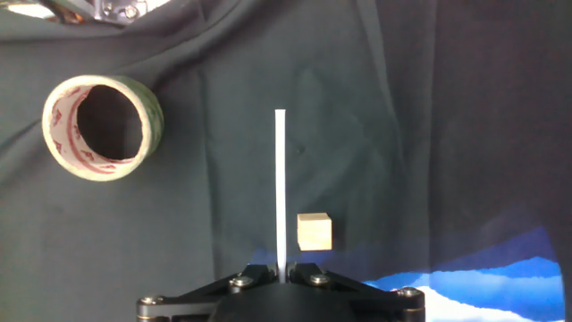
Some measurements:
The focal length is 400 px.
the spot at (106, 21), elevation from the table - 2 cm.
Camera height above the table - 40 cm.
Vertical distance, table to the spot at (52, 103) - 7 cm.
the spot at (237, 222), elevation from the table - 0 cm.
